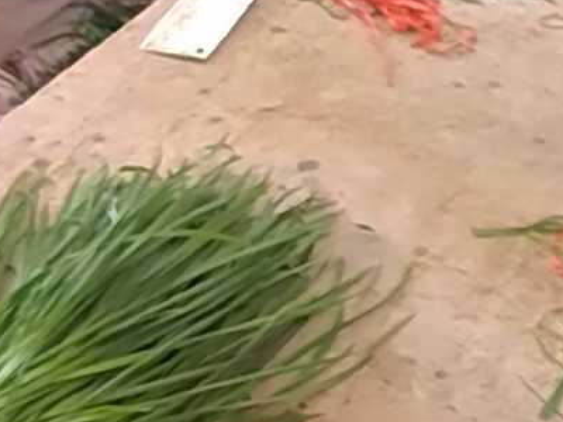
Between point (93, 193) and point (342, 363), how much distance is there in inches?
11.48

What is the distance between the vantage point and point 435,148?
35.48 inches

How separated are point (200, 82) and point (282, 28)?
16.5cm

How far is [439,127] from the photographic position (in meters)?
0.936

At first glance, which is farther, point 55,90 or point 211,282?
point 55,90

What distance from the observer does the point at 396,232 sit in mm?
787

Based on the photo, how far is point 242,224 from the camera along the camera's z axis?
0.740 m

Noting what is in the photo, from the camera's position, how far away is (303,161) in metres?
0.875

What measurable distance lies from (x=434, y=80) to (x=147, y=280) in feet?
1.657

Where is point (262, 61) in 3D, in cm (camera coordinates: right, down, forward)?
(-2.1, -17.5, 103.2)

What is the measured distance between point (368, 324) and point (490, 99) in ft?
1.333

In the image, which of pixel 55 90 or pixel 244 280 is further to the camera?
pixel 55 90

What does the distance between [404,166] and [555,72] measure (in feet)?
0.920

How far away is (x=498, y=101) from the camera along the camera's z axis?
0.977m

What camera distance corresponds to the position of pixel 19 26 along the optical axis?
5.460ft

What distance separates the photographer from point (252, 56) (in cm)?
103.9

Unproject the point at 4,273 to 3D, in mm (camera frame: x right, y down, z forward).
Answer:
(-228, 53, 717)

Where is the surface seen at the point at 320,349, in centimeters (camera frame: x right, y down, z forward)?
(3.1, 10.9, 66.0)

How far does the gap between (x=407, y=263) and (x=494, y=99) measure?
1.047 ft

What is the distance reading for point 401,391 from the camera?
631 millimetres
